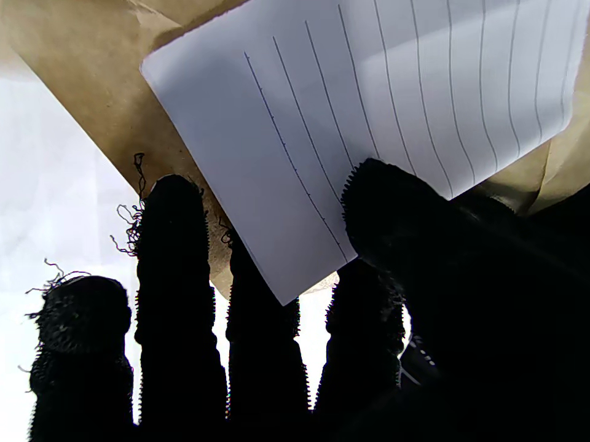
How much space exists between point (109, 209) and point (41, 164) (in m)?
0.093

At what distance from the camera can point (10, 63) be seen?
0.323 metres

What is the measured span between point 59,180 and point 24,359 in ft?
0.880

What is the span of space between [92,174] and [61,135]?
0.056 metres

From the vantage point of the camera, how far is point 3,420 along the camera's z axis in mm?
445

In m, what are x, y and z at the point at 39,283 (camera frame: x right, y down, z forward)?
(-0.340, 0.084, 0.408)

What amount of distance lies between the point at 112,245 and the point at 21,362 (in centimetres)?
21.4

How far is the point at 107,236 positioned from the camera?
0.432 meters

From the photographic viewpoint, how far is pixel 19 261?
0.387 meters

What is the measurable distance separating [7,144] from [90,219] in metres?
0.125

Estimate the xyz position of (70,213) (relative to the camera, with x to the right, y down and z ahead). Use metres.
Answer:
(-0.289, -0.009, 0.401)

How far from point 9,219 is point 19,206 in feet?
0.068

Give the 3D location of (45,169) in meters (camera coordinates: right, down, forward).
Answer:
(-0.301, -0.063, 0.370)

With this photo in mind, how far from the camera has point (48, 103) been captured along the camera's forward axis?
0.353m

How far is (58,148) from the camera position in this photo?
372 mm

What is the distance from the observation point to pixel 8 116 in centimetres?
33.7

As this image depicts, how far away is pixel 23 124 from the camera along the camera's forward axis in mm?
346

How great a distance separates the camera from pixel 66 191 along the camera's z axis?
390 mm
